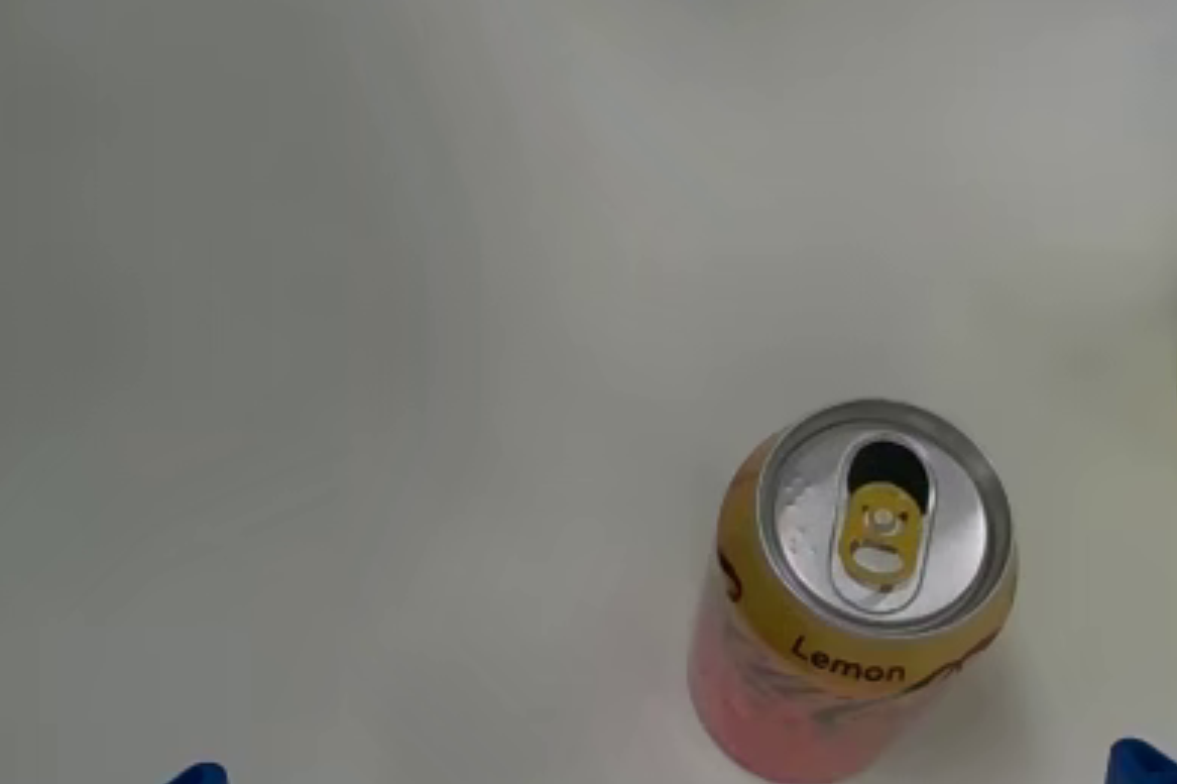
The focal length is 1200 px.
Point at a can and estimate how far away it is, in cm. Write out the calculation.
Location: (839, 576)
Opposite edges: (735, 480), (935, 685)
Apparent size = sqrt((935 - 735)^2 + (685 - 480)^2) = 286 px
Real size ≈ 6.0 cm
Distance = focal length * real size / apparent size = 1200 * 6.0 / 286 = 25.2 cm
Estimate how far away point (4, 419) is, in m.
0.37
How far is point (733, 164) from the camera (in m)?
0.45
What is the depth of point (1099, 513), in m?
0.39
